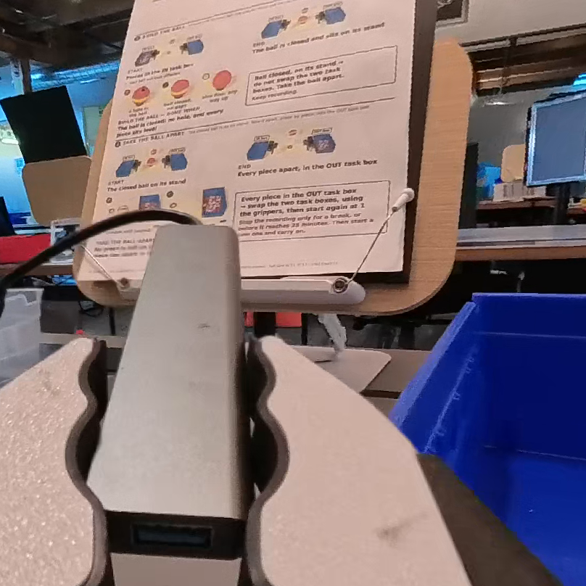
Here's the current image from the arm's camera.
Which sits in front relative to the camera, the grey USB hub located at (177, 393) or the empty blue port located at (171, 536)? The empty blue port is closer to the camera.
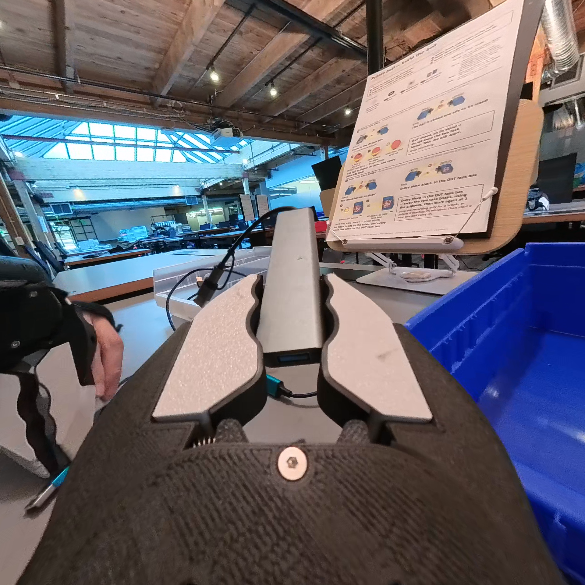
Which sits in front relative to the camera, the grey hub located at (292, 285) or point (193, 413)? Point (193, 413) is closer to the camera.
